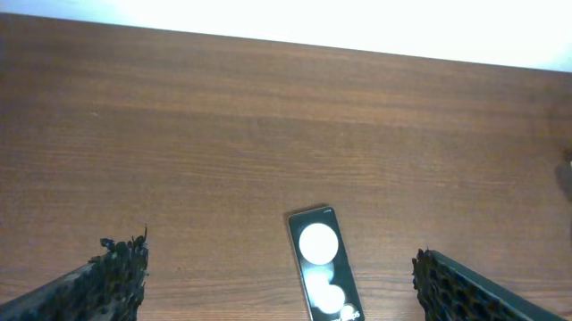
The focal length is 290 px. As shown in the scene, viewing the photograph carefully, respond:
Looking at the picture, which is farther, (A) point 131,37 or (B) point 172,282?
(A) point 131,37

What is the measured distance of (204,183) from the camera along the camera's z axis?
16.60 inches

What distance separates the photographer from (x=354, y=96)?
50.1 cm

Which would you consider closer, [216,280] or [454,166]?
[216,280]

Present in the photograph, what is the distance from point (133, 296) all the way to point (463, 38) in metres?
0.604

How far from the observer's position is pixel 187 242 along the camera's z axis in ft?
1.296

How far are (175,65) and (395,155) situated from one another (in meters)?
0.389

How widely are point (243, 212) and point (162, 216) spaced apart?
0.366 feet

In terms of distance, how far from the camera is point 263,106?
0.471 m

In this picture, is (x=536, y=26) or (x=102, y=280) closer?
(x=102, y=280)

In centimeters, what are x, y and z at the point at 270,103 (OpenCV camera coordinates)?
(-2.6, -9.4, 47.5)

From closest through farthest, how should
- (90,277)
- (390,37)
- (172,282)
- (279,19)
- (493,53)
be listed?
(90,277) → (172,282) → (279,19) → (390,37) → (493,53)

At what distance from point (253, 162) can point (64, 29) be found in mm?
374

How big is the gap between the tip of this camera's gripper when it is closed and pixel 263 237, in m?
0.326

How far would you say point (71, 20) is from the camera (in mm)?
468

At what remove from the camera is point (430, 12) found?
45.1cm

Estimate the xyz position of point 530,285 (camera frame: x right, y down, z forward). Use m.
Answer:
(0.379, 0.194, 0.446)

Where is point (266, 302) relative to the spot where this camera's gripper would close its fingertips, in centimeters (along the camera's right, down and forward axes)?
(-2.5, 15.6, 29.1)

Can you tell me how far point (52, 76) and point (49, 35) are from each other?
0.075 meters

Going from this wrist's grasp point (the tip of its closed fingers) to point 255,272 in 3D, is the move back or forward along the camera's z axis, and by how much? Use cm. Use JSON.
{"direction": "forward", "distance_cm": 30.1}

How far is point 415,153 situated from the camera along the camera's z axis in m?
0.486

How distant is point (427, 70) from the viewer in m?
0.541

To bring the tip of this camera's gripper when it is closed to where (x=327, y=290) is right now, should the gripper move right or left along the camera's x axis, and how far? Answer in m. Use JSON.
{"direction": "right", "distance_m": 0.057}

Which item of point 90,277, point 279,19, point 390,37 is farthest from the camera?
point 390,37

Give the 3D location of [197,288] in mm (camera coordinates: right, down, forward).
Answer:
(-118, 168, 380)

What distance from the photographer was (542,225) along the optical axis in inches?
18.91

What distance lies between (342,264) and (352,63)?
1.124 ft
